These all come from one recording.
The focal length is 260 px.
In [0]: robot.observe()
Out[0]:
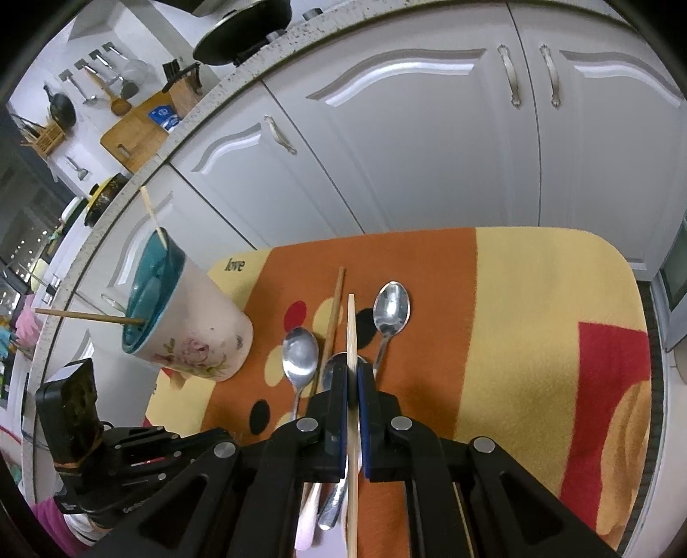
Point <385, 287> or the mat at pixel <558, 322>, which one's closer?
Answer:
mat at pixel <558, 322>
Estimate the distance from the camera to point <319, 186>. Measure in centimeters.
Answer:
58.1
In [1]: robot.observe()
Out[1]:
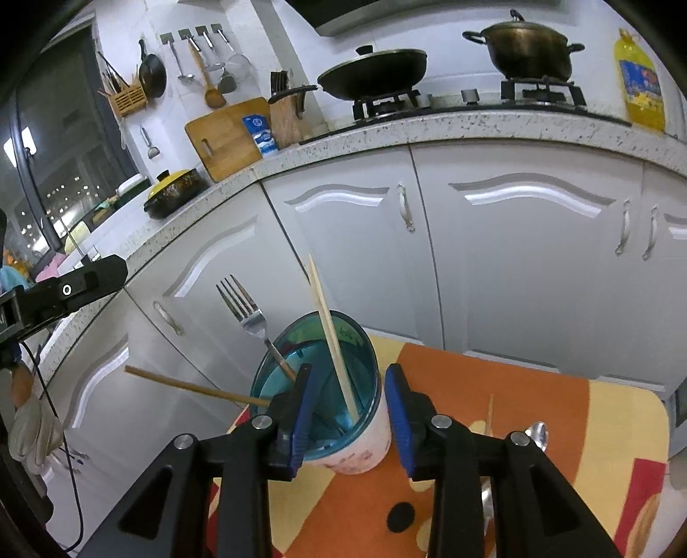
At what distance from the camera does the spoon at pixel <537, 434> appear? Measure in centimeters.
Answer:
19.1
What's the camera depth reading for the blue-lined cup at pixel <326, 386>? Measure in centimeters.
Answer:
23.9
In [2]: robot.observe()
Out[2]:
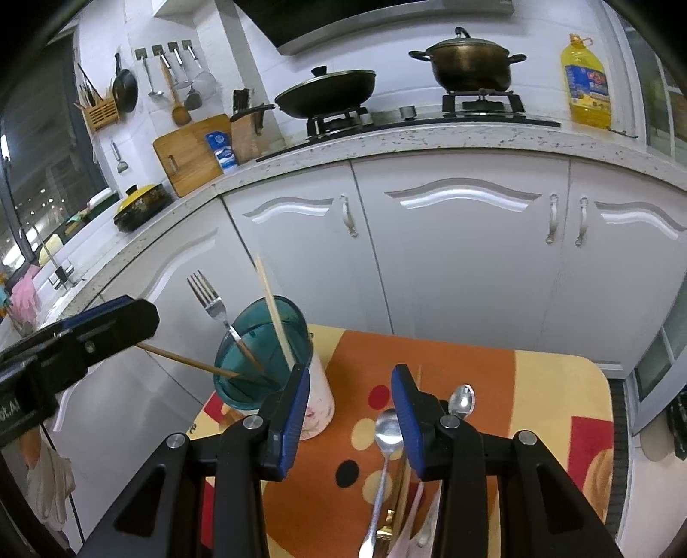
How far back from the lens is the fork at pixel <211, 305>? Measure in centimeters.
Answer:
27.7
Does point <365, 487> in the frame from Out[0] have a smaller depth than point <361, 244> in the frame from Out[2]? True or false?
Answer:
True
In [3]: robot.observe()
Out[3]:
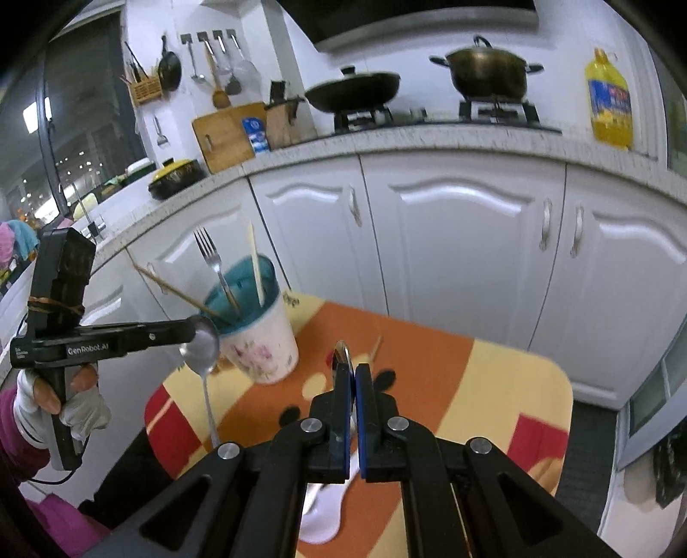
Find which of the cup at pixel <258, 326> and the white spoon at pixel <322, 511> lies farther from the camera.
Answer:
cup
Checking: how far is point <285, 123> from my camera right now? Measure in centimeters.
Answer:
93.4
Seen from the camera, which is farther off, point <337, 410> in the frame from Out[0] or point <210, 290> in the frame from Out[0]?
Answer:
point <210, 290> in the frame from Out[0]
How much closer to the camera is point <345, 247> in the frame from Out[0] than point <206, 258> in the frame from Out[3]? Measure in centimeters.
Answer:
5.8
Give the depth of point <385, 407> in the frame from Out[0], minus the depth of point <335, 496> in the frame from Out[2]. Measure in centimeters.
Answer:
-14.2
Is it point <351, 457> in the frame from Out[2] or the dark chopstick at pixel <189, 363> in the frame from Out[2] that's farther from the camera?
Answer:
point <351, 457> in the frame from Out[2]
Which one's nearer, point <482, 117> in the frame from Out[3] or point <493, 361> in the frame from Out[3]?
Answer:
point <493, 361> in the frame from Out[3]
